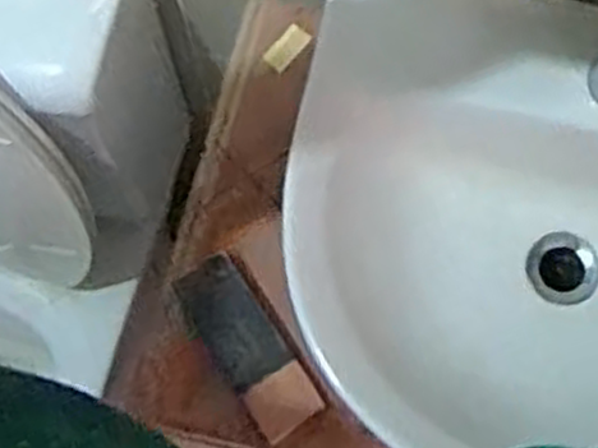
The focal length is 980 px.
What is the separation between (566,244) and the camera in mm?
828

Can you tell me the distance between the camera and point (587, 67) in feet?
2.428

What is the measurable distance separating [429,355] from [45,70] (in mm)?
405

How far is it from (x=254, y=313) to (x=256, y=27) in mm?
267

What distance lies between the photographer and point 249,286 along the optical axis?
0.772 meters

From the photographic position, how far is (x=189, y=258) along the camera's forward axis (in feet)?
2.720

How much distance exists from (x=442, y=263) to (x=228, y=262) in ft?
0.641

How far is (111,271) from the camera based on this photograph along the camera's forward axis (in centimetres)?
112.4

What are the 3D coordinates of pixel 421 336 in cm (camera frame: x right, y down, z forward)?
(10.4, 9.6, 83.6)

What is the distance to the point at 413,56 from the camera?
0.750 meters

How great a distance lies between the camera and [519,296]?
2.710ft

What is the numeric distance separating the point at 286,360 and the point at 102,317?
1.364 feet

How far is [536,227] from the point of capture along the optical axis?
2.742 ft

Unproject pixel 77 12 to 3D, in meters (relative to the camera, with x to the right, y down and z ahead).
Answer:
(-0.189, -0.181, 0.849)

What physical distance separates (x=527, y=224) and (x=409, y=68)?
187 mm

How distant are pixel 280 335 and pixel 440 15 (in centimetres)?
27.5

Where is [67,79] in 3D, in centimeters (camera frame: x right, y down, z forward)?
(-19.7, -12.3, 84.9)

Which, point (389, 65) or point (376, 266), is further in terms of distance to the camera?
point (376, 266)

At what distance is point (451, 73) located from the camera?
29.43 inches

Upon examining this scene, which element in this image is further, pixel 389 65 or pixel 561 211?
pixel 561 211

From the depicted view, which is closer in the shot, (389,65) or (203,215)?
(389,65)
